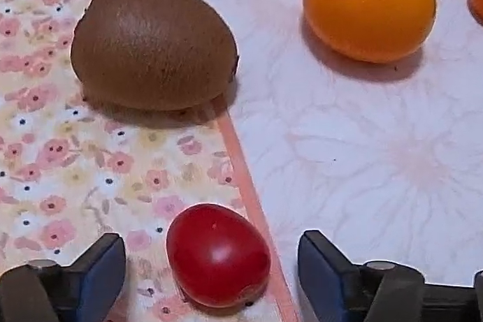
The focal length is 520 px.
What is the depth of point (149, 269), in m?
0.169
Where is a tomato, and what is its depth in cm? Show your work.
Position in the image: (218, 255)
Edge pixels: (201, 203), (237, 308)
Span in the image = √((237 − 201)² + (308 − 203)²) = 111 px
Real span ≈ 3.5 cm
Depth = focal length × real span ÷ span in the image = 520 × 3.5 ÷ 111 = 16.4 cm
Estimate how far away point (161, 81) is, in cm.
18.5
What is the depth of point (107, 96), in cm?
19.0
